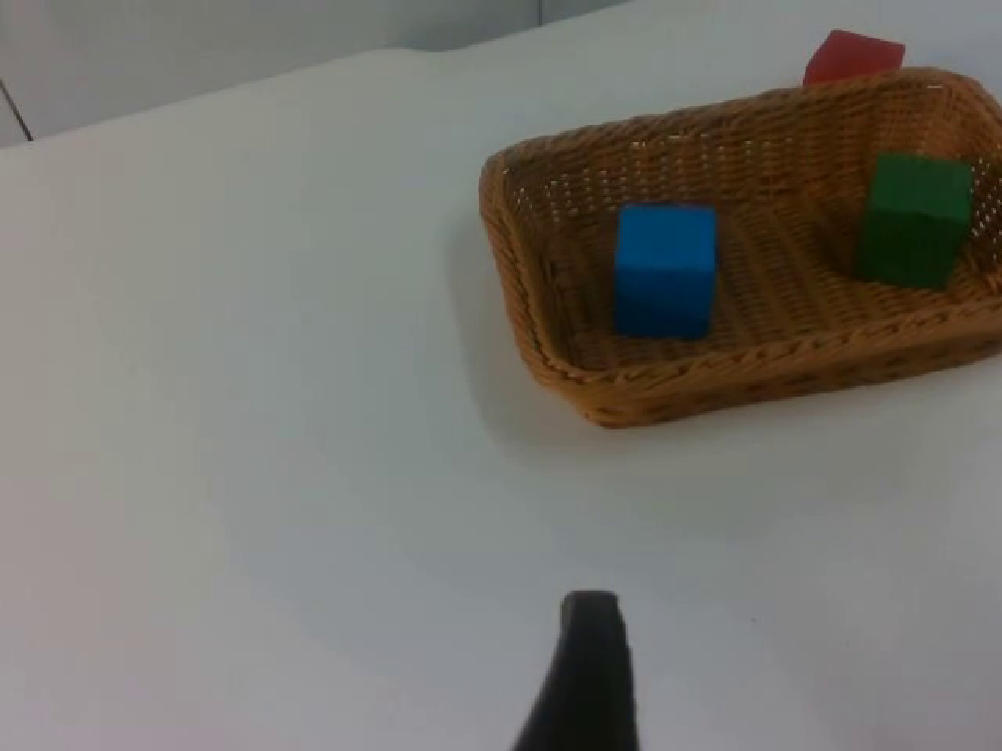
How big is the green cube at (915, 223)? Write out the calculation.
Real size ~ 6.8 cm
Edge pixels: (905, 286), (927, 159)
Apparent size = sqrt((927 - 905)**2 + (286 - 159)**2) = 129 px
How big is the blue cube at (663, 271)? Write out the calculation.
Real size ~ 6.8 cm
Edge pixels: (662, 336), (666, 206)
Apparent size = sqrt((666 - 662)**2 + (336 - 206)**2) = 130 px
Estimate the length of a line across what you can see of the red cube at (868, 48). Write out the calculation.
Real size ~ 5.8 cm
Edge pixels: (811, 59), (900, 43)
Apparent size = sqrt((900 - 811)**2 + (59 - 43)**2) = 90 px
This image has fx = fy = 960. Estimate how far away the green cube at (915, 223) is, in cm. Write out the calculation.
Depth = focal length * real size / apparent size = 960 * 6.8 / 129 = 50.6 cm
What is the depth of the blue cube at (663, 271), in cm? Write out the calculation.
Depth = focal length * real size / apparent size = 960 * 6.8 / 130 = 50.2 cm
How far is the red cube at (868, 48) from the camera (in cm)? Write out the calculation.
Depth = focal length * real size / apparent size = 960 * 5.8 / 90 = 61.9 cm
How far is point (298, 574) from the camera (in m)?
0.451
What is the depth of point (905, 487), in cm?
46.0
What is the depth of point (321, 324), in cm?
55.7
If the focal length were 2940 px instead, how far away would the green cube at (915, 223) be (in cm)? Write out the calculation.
Depth = focal length * real size / apparent size = 2940 * 6.8 / 129 = 155.0 cm
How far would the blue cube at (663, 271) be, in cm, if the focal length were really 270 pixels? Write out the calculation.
Depth = focal length * real size / apparent size = 270 * 6.8 / 130 = 14.1 cm
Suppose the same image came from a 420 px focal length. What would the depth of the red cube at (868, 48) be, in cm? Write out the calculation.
Depth = focal length * real size / apparent size = 420 * 5.8 / 90 = 27.1 cm
